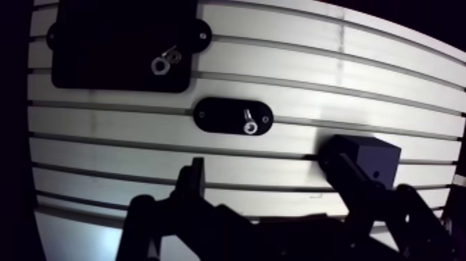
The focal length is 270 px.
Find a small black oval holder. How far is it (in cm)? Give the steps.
Location: (232, 116)
Edge pixels: (192, 113), (274, 119)
Size in pixels = √((274 - 192)² + (119 - 113)²) = 82 px
Real size ≈ 10.7 cm
Depth = focal length × real size / size in pixels = 270 × 10.7 / 82 = 35.2 cm
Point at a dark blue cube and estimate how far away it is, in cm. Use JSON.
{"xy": [367, 160], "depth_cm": 29.9}
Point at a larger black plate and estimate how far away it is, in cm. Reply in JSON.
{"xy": [121, 46], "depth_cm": 32.0}
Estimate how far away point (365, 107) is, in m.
0.359
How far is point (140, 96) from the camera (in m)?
0.343
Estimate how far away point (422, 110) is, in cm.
36.4
